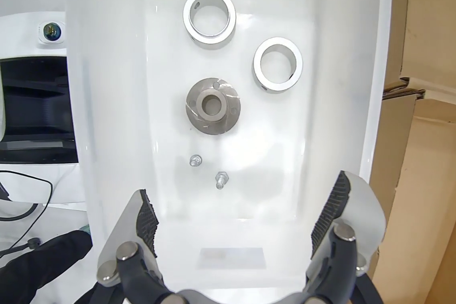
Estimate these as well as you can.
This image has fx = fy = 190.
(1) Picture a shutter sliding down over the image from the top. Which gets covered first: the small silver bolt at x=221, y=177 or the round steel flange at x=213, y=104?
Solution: The round steel flange
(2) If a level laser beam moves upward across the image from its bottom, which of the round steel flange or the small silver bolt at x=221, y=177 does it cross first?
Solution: The small silver bolt
